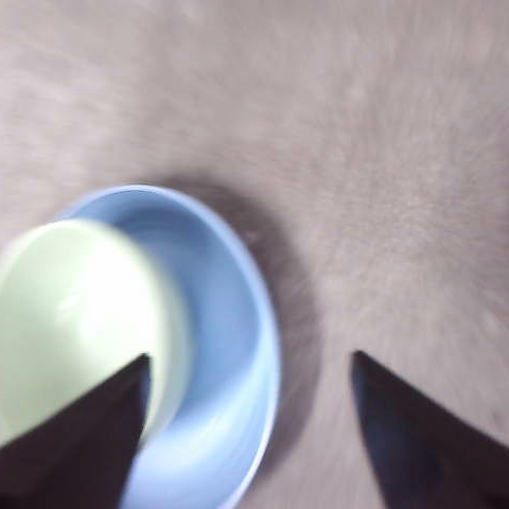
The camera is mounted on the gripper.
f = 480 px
How does the arm need to move the fingertips, in the gripper frame, to reach the blue plate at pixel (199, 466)?
=> left: 2.7 cm; down: 12.6 cm; forward: 9.3 cm
